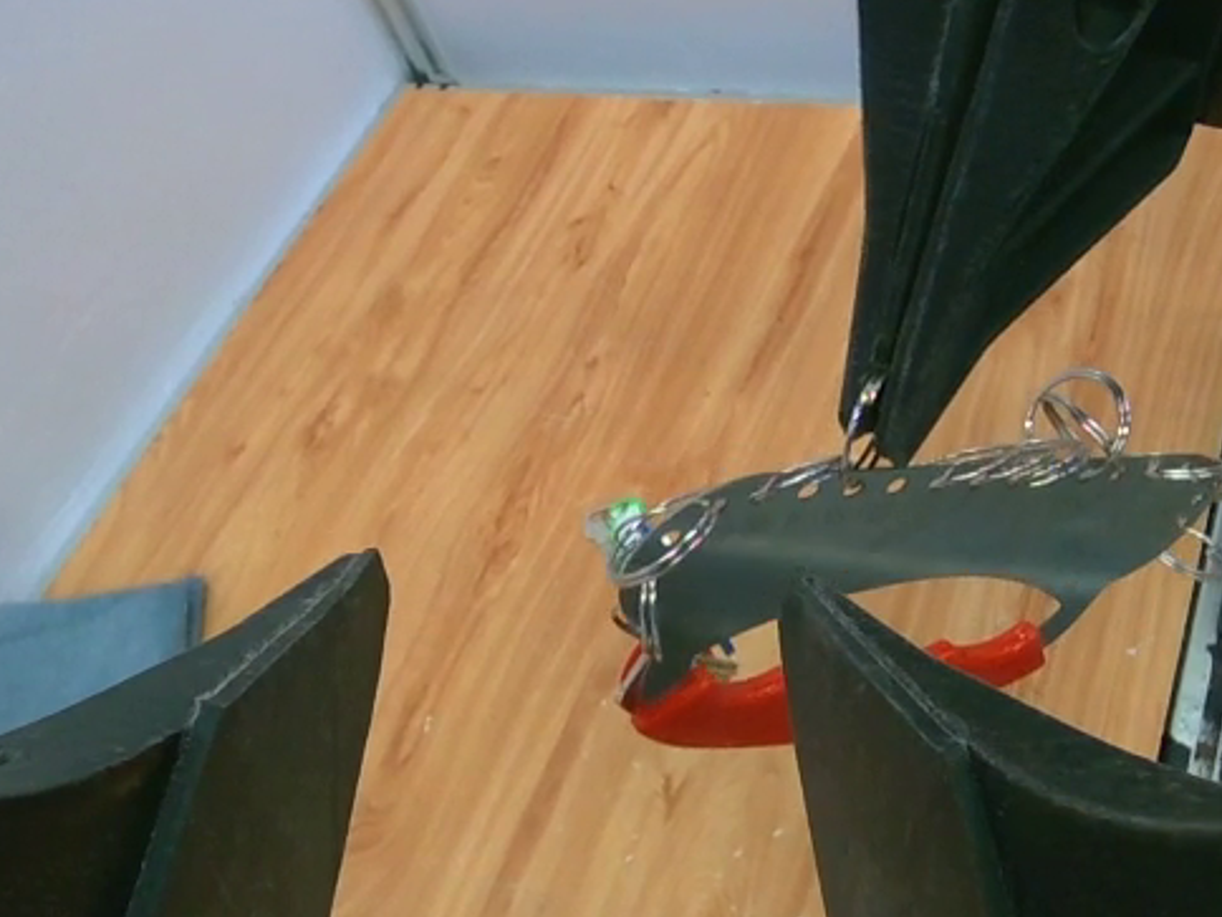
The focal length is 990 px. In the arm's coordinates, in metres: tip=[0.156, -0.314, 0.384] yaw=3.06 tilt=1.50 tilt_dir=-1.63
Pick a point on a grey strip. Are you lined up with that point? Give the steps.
Grey strip: at (945, 526)
Going straight down, the gripper lands at: (681, 730)
Error right in the picture ≈ 0.056 m
Error up in the picture ≈ 0.029 m
Picture right, in the arm's axes = (cos(yaw), sin(yaw)) = (cos(3.06), sin(3.06)) = (-0.997, 0.082)
Picture up, in the arm's axes = (-sin(yaw), cos(yaw)) = (-0.082, -0.997)
Move = error right × picture right + error up × picture up = 0.056 × (-0.997, 0.082) + 0.029 × (-0.082, -0.997) = (-0.058, -0.024) m
Target = tip + move = (0.156, -0.314) + (-0.058, -0.024) = (0.098, -0.338) m
Distance to move = √((-0.058)² + (-0.024)²) = 0.063 m
Lined up (within 0.02 m)? 0.063 ≥ 0.02, so no
